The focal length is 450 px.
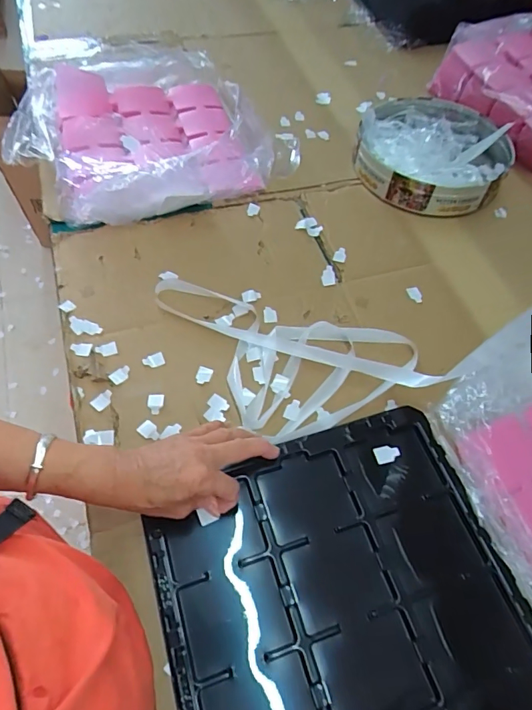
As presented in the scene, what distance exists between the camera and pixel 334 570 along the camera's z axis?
17.86 inches

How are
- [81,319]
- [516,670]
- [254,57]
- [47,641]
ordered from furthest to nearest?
[254,57]
[81,319]
[516,670]
[47,641]

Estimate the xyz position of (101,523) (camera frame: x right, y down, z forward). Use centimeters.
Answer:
(-17.4, 17.7, 47.2)

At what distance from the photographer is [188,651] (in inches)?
15.80

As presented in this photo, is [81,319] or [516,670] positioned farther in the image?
[81,319]

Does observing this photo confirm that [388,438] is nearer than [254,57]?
Yes

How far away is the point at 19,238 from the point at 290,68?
4.216ft

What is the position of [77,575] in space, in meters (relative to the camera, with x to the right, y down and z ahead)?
(-0.128, 0.151, 0.305)

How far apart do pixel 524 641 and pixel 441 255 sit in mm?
569

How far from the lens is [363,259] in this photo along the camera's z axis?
2.563 ft

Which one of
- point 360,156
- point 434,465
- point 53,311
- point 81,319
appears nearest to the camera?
point 434,465

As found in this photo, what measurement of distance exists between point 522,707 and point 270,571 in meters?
0.251

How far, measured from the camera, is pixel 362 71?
1017mm

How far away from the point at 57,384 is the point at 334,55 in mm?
1198

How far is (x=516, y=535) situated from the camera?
18.40 inches

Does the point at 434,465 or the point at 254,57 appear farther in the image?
the point at 254,57

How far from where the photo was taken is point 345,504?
1.591 feet

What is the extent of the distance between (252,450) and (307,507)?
95 mm

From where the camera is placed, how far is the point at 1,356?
58.30 inches

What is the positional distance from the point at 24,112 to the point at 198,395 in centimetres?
61.2

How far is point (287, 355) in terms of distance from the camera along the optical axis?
0.595 metres

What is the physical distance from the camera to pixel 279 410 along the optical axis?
1.815 ft

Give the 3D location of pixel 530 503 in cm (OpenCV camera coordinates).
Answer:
(29.7, 16.6, 50.1)
